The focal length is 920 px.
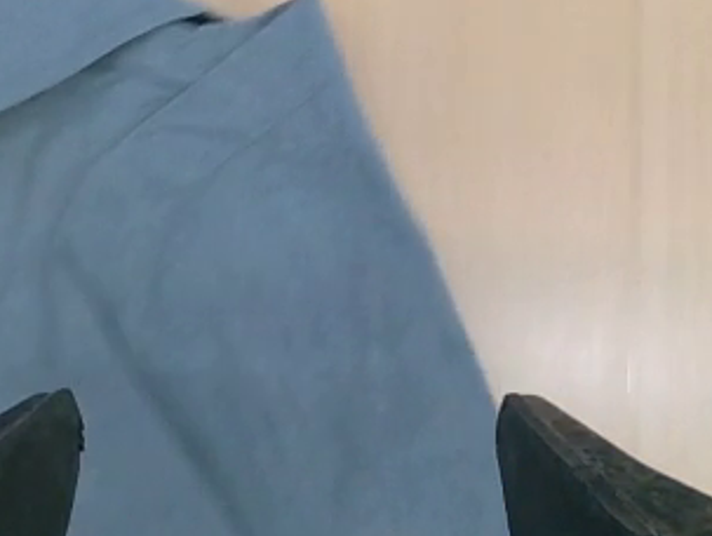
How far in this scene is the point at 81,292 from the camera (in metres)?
0.276

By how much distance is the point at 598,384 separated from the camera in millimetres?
308

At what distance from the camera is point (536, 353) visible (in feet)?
1.002

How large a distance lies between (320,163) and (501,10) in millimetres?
84

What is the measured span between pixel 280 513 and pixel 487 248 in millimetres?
109

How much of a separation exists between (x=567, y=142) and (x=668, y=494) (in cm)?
23.0

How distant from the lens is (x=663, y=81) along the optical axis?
32.3 cm

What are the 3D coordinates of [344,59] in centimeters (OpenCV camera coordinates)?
(-0.4, -6.8, 30.5)

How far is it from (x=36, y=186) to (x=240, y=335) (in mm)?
77

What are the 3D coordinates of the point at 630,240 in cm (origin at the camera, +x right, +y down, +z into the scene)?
(9.3, -0.9, 31.5)

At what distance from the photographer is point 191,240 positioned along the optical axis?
28.2cm

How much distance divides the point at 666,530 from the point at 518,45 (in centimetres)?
25.0

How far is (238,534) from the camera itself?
0.886 ft

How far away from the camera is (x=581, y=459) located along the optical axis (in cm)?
11.0

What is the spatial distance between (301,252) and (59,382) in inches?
3.27

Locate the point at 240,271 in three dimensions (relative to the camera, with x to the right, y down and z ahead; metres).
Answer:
(-0.036, 0.001, 0.282)

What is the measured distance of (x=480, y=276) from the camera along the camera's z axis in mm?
305

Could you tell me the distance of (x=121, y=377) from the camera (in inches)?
10.77
